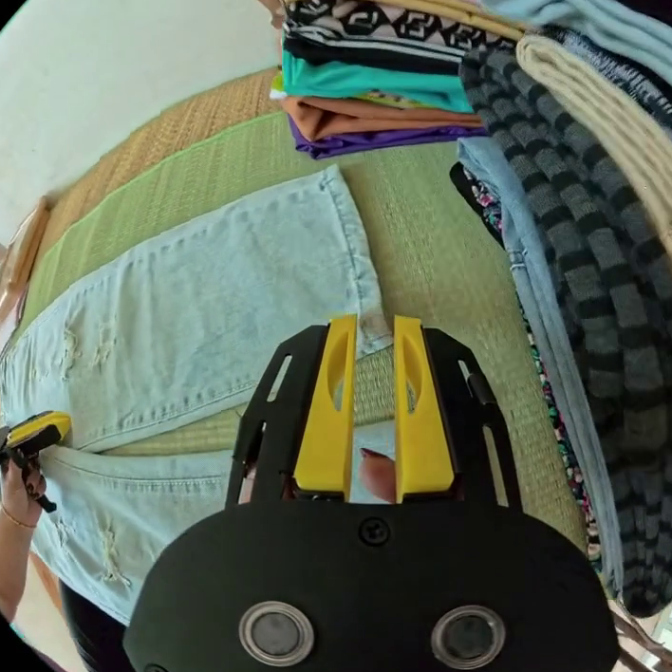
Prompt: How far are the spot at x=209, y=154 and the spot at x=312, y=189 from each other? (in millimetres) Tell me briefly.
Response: Estimated: 239 millimeters.

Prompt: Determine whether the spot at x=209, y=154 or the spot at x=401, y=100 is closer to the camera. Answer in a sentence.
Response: The spot at x=401, y=100 sits closer.

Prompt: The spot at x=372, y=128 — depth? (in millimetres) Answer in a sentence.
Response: It's about 264 millimeters away.

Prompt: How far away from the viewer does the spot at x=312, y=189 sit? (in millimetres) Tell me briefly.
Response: 283 millimeters.

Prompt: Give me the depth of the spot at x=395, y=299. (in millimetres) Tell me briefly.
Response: About 228 millimeters from the camera.

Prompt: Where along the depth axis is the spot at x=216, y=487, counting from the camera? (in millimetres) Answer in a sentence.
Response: Its depth is about 212 millimeters.

